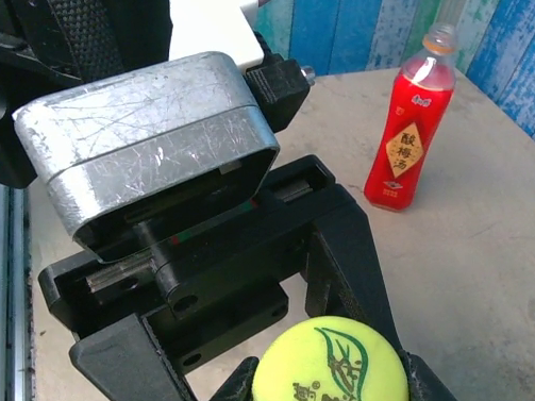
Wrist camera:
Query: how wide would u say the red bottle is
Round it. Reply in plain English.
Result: It's about 5 cm across.
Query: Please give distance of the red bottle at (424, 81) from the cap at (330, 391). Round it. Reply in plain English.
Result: Somewhere around 37 cm.
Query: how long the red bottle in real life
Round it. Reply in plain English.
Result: Somewhere around 21 cm.
